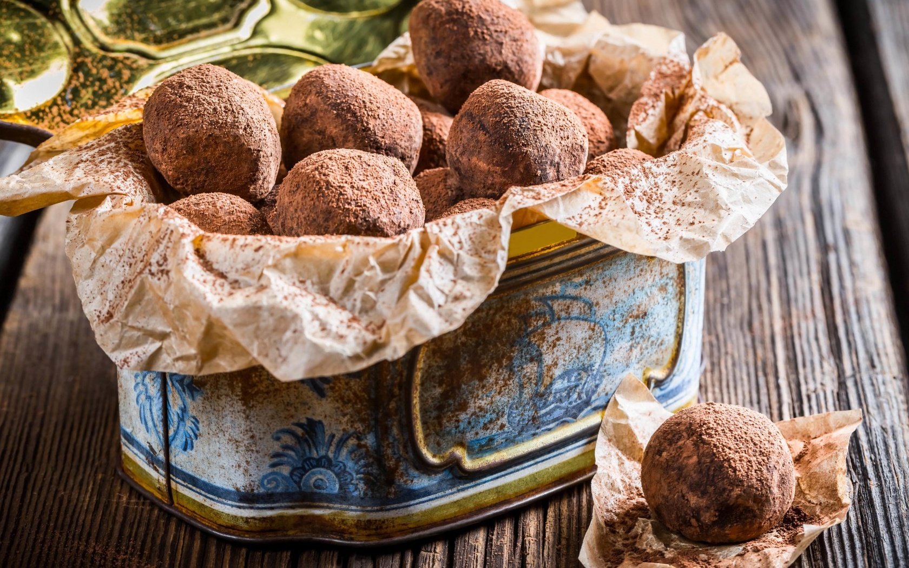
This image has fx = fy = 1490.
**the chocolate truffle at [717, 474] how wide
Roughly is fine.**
3 centimetres

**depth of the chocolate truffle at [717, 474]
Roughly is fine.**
30 centimetres

